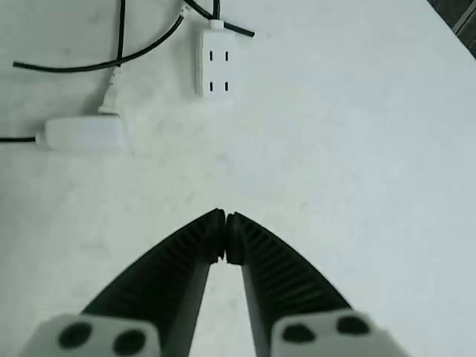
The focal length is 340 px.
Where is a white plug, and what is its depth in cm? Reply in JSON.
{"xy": [217, 74], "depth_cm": 28.6}
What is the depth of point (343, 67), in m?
0.316
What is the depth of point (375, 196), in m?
0.324
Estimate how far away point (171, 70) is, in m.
0.278
